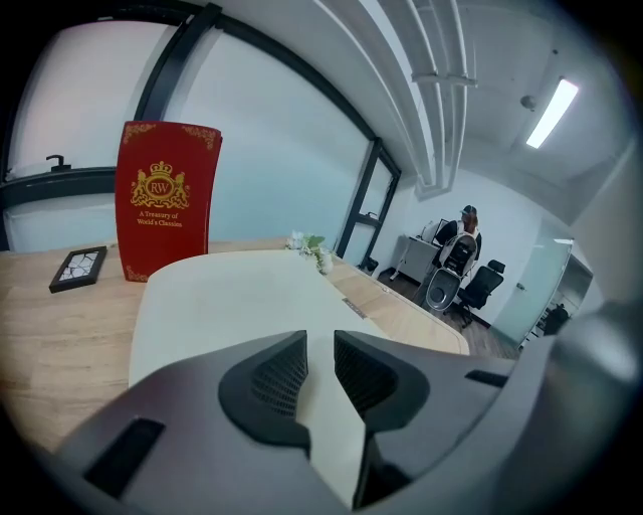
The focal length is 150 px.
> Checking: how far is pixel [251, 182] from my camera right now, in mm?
779 mm
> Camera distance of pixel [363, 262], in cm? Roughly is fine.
234 cm
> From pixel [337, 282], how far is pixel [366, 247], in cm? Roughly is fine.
203 cm
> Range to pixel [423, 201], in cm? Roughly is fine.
254 cm
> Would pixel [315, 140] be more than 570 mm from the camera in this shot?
Yes
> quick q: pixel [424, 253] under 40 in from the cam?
No
